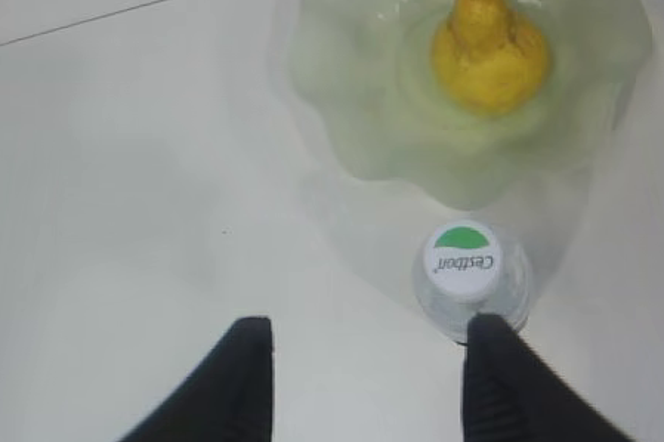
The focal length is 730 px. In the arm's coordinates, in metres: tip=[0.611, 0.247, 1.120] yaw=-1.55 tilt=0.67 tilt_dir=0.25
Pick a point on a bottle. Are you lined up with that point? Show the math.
Bottle: pixel (472, 271)
Where the gripper would land, going straight down: (457, 385)
Gap right in the image: about 0.015 m
Gap up in the image: about 0.042 m
Image right, in the arm's axes = (cos(yaw), sin(yaw)) = (cos(-1.55), sin(-1.55)) = (0.021, -1.000)
Image up, in the arm's axes = (-sin(yaw), cos(yaw)) = (1.000, 0.021)
Move = gap right * image right + gap up * image up = 0.015 * (0.021, -1.000) + 0.042 * (1.000, 0.021) = (0.042, -0.014) m
Target = tip + move = (0.611, 0.247) + (0.042, -0.014) = (0.653, 0.233) m
Distance to move = sqrt(0.042^2 + (-0.014)^2) = 0.044 m
Lined up (within 0.02 m)? 0.044 >= 0.02, so no
